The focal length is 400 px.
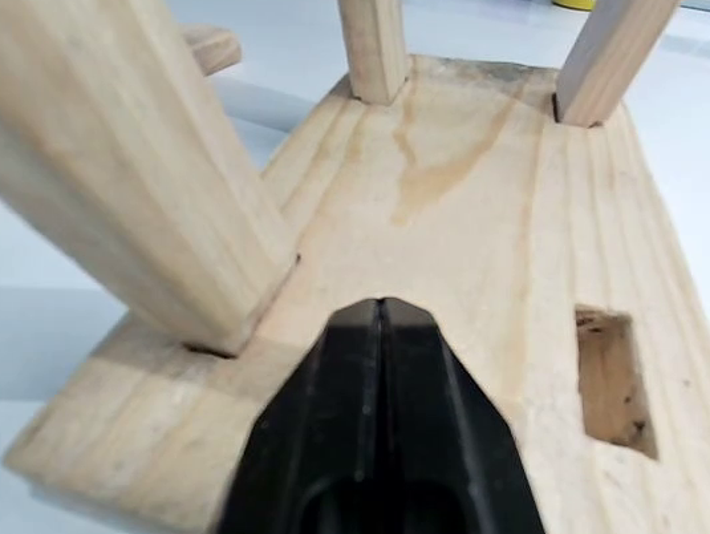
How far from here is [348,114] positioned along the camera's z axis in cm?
18.6

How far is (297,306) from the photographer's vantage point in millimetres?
107

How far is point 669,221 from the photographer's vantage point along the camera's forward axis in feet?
0.43

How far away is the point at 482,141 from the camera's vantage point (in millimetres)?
168

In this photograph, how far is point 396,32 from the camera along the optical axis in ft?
0.59

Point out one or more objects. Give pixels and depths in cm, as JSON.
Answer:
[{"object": "seat board", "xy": [469, 213], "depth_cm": 13.5}]

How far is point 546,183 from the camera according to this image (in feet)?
0.48

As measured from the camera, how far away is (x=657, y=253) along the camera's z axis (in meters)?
0.12

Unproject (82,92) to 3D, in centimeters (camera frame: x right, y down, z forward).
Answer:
(-4.1, -2.6, 6.4)

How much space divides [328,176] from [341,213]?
23 millimetres

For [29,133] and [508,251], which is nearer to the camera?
[29,133]

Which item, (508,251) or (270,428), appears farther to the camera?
(508,251)

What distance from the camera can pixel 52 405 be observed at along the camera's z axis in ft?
0.28

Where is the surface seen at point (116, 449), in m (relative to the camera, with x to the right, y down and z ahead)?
(-0.048, 0.037, 0.080)

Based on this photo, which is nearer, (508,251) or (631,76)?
(508,251)

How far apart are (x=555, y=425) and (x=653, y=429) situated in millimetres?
22
